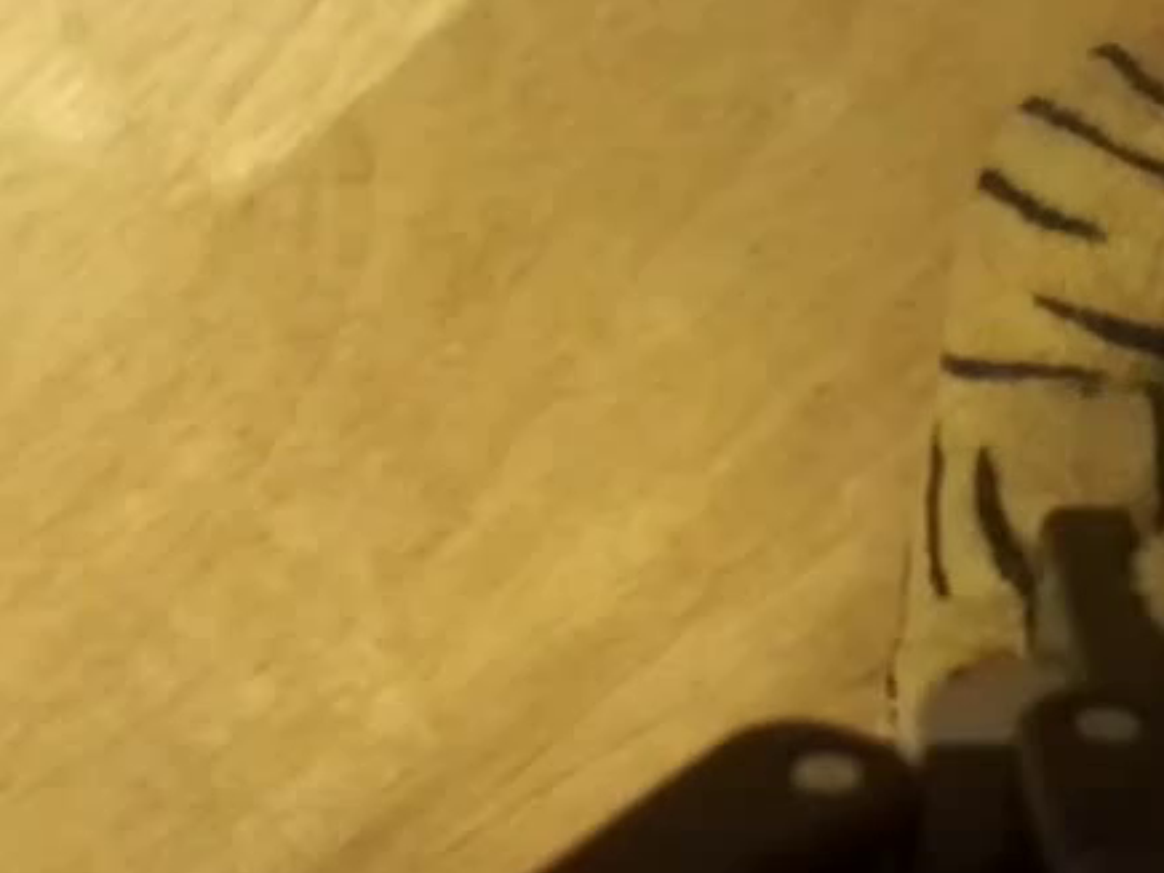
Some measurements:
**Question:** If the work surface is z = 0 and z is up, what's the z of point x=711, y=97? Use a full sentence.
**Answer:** Measured up from the work surface, point x=711, y=97 is at 0.0 cm.

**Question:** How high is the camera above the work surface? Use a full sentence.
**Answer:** The lens's height over the work surface is 22.5 cm.

